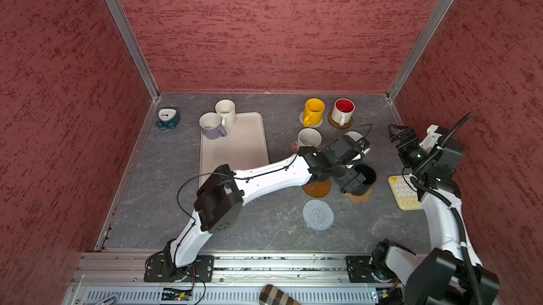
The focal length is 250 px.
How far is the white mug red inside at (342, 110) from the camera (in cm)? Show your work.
Edges: (338, 123), (347, 97)
Actual size ≈ 12.3 cm
Size in pixels = √((347 − 338)² + (123 − 97)²) = 28 px
Depth = focal length × actual size / size in pixels = 250 × 12.3 / 28 = 109.8 cm
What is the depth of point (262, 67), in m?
1.144
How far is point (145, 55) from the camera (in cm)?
110.6
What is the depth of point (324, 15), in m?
0.943
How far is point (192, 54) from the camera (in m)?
1.097
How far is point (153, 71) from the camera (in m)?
1.176
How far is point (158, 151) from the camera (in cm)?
104.2
